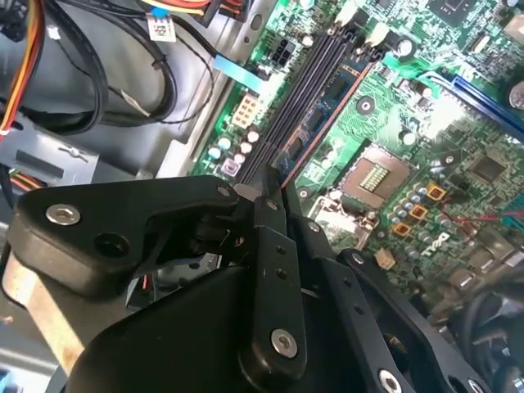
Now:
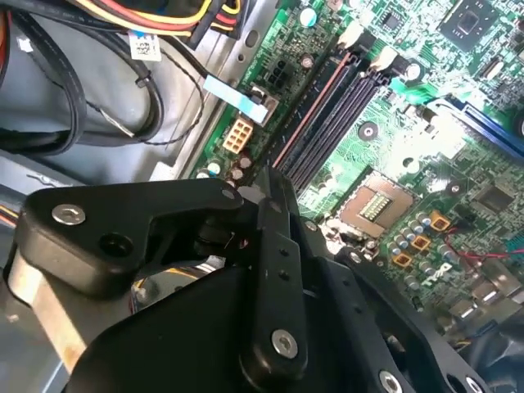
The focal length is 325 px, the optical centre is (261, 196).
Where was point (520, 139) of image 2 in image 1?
[508, 109]
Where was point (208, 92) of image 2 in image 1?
[218, 71]
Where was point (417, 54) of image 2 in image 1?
[409, 31]
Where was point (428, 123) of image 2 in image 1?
[421, 96]
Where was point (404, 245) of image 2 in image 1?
[402, 214]
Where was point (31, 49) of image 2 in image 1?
[59, 37]
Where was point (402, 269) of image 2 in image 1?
[402, 240]
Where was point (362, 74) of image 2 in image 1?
[358, 51]
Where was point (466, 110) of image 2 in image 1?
[455, 81]
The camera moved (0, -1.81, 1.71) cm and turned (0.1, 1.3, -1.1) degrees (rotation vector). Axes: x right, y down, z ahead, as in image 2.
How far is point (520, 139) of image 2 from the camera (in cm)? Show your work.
Same point in image 1: (508, 109)
Lens distortion: small
Corrected for the turn = (508, 109) rotated by (-0.1, -1.3, 1.1) degrees = (498, 116)
Disparity in y = 116 − 139 = -23 px
Pixels from centre = 116 − 196 = -80 px
Depth = (focal length × move down − pixels from centre × move ahead) / disparity = (325 × (-1.81) − (-80) × 1.71) / (-23) = (-588.25 − (-136.8)) / (-23) = -451.45 / (-23) = 19.6 cm
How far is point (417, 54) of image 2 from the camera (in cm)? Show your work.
Same point in image 1: (409, 31)
Lens distortion: small
Corrected for the turn = (409, 31) rotated by (-0.1, -1.3, 1.1) degrees = (403, 36)
Disparity in y = 36 − 54 = -18 px
Pixels from centre = 36 − 196 = -160 px
Depth = (focal length × move down − pixels from centre × move ahead) / disparity = (325 × (-1.81) − (-160) × 1.71) / (-18) = (-588.25 − (-273.6)) / (-18) = -314.65 / (-18) = 17.5 cm
